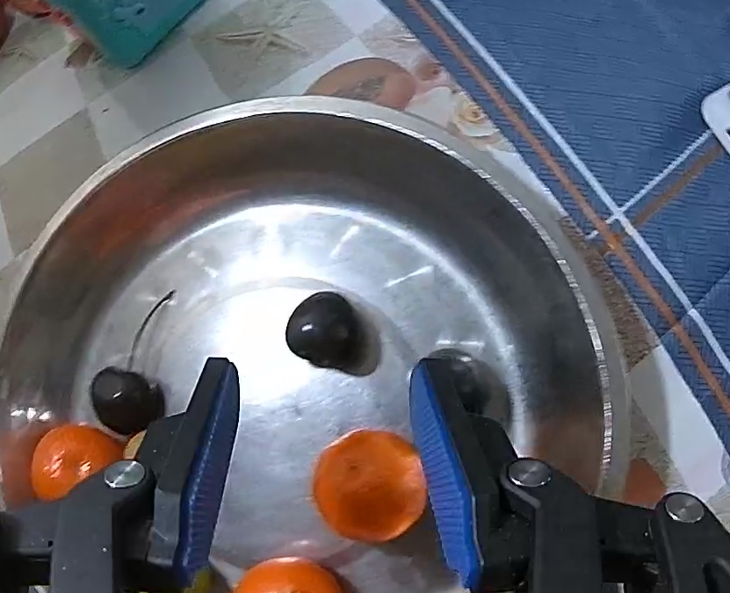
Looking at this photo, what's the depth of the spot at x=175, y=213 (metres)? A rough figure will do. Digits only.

0.21

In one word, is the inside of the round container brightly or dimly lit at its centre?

Brightly

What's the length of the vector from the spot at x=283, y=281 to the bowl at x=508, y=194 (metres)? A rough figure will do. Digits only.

0.09

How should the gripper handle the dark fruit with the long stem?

Gently, to avoid crushing it.

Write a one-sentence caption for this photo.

A two-fingered gripper reaches into a shiny metal bowl holding dark cherries and orange citrus fruit.

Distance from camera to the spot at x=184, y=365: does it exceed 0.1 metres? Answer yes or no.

yes

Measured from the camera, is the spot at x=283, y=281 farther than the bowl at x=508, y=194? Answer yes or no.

yes

